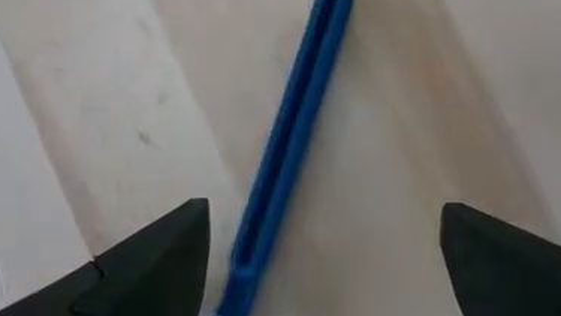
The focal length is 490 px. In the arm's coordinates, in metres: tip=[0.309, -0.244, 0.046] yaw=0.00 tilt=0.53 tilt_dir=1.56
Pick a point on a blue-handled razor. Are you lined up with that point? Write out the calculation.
Blue-handled razor: at (286, 184)
Where the gripper would land: (321, 221)
Offset right in the image ≈ -0.009 m
Offset up in the image ≈ 0.009 m
Image right, in the arm's axes = (cos(yaw), sin(yaw)) = (cos(0.00), sin(0.00)) = (1.000, 0.000)
Image up, in the arm's axes = (-sin(yaw), cos(yaw)) = (0.000, 1.000)
Move = offset right * image right + offset up * image up = -0.009 * (1.000, 0.000) + 0.009 * (0.000, 1.000) = (-0.009, 0.009) m
New position = tip + move = (0.309, -0.244) + (-0.009, 0.009) = (0.300, -0.235) m
Length of the move = sqrt((-0.009)^2 + 0.009^2) = 0.013 m
Lined up (within 0.02 m)? 0.013 < 0.02, so yes
